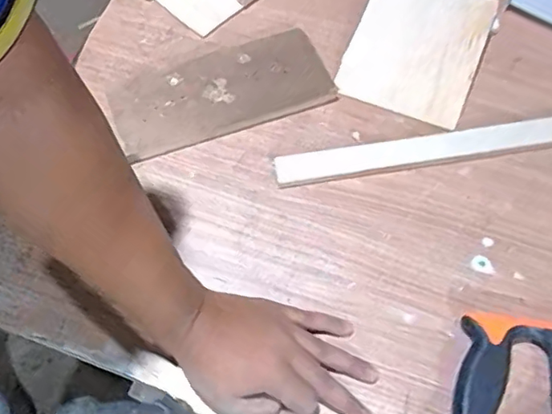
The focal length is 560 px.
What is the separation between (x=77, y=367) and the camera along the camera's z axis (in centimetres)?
119.4

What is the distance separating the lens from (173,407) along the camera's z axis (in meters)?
0.429

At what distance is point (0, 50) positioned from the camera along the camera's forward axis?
0.252 m

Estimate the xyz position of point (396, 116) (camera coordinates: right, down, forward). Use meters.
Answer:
(0.125, -0.096, 0.597)

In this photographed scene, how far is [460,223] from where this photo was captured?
551 mm

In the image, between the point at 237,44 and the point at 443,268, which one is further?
the point at 237,44

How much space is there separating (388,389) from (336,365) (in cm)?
4.8

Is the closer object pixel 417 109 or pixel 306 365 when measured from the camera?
pixel 306 365

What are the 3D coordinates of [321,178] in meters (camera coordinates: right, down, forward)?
(0.044, -0.029, 0.560)

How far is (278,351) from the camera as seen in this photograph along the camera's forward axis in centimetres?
44.0

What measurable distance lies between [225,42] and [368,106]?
0.583ft

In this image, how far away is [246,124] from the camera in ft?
1.888

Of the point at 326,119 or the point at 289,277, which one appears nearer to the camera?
the point at 289,277

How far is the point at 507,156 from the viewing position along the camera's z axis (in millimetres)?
578

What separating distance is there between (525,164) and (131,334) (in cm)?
41.5

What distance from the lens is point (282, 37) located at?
0.616 meters

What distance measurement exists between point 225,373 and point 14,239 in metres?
0.247

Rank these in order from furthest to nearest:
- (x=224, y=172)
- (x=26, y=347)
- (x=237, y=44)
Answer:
(x=26, y=347) > (x=237, y=44) > (x=224, y=172)

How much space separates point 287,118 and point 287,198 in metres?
0.091

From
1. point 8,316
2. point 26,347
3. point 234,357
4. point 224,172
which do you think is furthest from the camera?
point 26,347

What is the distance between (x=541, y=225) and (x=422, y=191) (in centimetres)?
11.3

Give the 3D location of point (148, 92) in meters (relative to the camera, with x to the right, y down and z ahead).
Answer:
(-0.136, -0.121, 0.576)

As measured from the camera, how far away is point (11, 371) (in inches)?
45.36
